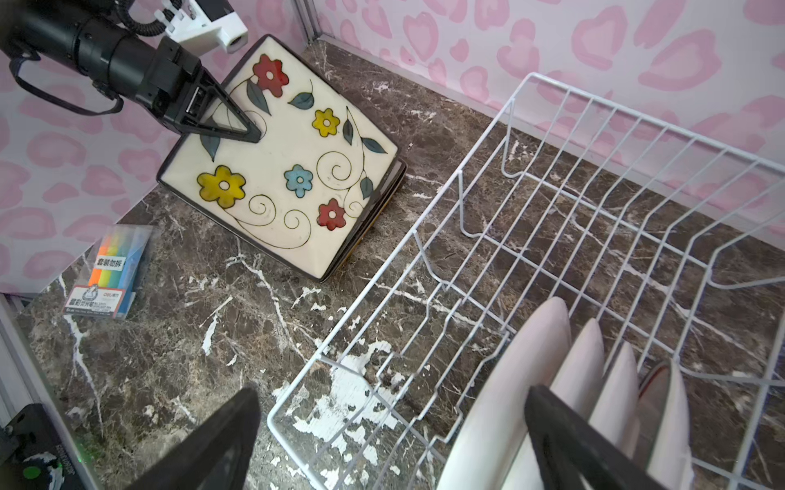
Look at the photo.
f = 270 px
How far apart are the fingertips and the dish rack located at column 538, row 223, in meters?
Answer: 0.360 metres
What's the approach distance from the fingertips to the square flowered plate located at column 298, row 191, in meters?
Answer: 0.283 metres
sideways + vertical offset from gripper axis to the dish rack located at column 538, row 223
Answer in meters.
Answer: 0.209 metres to the right / 0.057 metres down
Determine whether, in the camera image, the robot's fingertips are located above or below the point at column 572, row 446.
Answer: above
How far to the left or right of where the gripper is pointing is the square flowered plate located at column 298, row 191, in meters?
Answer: 0.113 metres to the left
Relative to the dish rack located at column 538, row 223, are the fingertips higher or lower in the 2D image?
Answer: lower
